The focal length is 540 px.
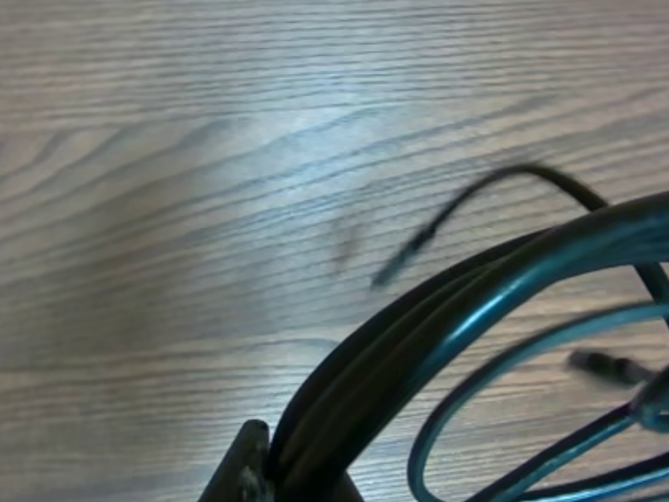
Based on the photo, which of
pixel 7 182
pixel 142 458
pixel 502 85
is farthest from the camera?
pixel 502 85

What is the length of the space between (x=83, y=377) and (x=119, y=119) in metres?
0.140

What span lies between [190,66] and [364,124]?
0.099 metres

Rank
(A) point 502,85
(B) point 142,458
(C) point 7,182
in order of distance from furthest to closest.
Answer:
(A) point 502,85 → (B) point 142,458 → (C) point 7,182

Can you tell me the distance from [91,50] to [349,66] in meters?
0.136

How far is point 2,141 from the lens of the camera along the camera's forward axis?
26.5 cm

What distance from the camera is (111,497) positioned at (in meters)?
0.289

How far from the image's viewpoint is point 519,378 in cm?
33.3

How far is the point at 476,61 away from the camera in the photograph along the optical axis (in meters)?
0.311

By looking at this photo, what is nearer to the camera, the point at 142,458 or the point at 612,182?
the point at 142,458

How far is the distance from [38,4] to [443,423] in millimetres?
320

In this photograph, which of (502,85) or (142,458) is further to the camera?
(502,85)

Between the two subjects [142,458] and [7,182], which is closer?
[7,182]

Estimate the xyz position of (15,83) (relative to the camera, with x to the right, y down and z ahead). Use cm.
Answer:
(-16.4, -8.6, 26.4)

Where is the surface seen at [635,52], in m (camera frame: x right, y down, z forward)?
(0.176, -0.117, 0.330)

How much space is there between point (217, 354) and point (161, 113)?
13.4cm

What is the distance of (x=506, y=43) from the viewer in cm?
31.4

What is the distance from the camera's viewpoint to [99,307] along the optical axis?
280 mm

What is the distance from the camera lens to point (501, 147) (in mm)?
318

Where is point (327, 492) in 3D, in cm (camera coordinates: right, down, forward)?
(-0.1, 3.1, 6.7)

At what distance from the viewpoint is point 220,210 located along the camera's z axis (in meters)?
0.289

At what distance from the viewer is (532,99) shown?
12.59 inches

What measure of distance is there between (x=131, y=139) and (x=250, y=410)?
163 millimetres
